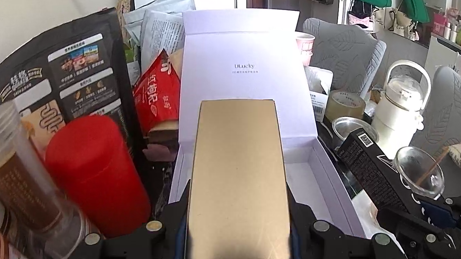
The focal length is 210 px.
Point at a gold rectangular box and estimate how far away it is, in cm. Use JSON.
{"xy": [239, 216], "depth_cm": 8.5}
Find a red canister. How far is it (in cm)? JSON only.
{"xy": [89, 160], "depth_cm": 17.1}
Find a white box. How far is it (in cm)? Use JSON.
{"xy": [239, 54], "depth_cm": 37.4}
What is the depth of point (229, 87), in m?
0.35
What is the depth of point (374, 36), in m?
1.64
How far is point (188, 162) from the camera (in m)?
0.33
